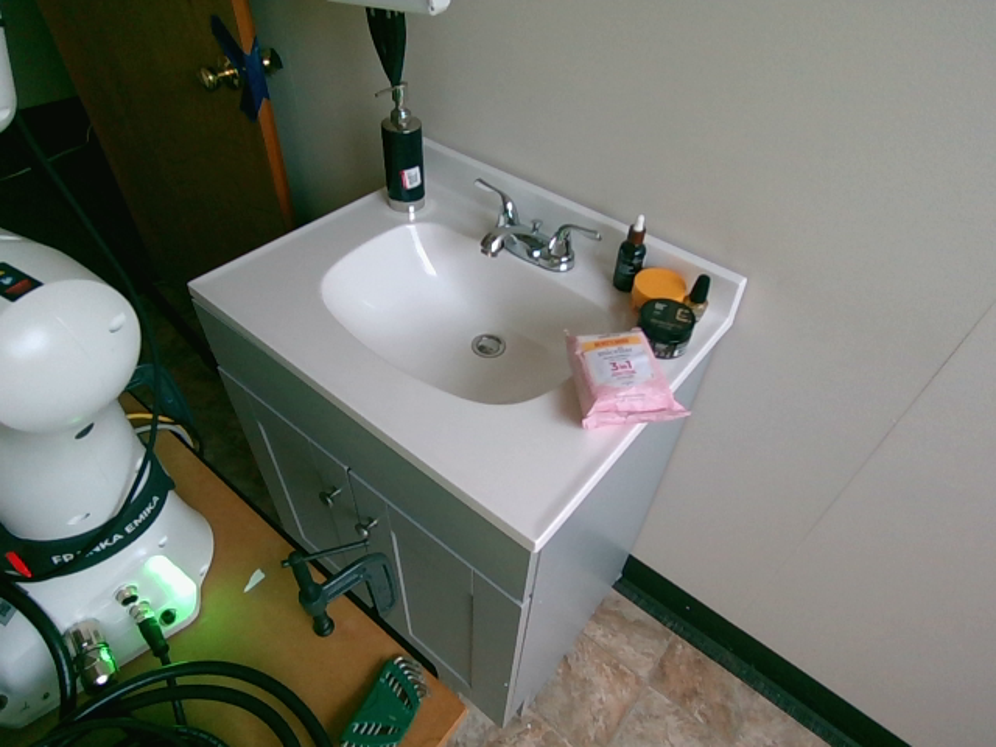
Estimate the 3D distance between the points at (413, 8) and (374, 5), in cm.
6.5
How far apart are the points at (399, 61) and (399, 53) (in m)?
0.011
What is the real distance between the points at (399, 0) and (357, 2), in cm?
7.4
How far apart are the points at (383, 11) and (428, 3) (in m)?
0.084
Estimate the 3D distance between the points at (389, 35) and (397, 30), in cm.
1.3
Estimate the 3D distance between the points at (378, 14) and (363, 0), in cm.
2.5
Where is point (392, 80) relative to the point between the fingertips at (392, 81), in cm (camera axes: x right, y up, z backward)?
0.2, -0.4, 1.4
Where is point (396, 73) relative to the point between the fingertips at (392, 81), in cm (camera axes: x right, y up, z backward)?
0.7, 0.4, 1.4
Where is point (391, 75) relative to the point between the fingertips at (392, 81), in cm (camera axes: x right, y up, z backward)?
0.1, 0.0, 1.8
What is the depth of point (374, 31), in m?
0.836
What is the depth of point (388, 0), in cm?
78.8
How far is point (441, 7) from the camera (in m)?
0.766
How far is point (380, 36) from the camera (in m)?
0.835
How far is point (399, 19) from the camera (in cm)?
81.8
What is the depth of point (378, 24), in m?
0.825
